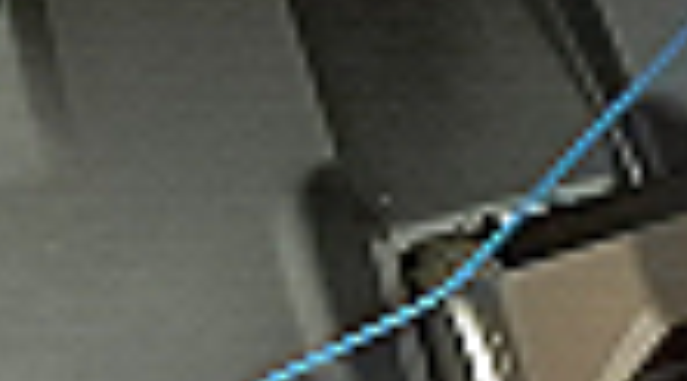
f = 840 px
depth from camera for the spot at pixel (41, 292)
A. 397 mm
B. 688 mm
A. 397 mm
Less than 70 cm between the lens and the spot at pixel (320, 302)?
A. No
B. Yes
B. Yes
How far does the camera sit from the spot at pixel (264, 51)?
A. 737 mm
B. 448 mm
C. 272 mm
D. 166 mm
B. 448 mm
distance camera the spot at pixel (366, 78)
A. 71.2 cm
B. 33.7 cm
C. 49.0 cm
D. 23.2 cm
C. 49.0 cm
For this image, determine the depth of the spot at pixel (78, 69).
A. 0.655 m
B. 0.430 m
B. 0.430 m
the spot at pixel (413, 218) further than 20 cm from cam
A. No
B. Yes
B. Yes
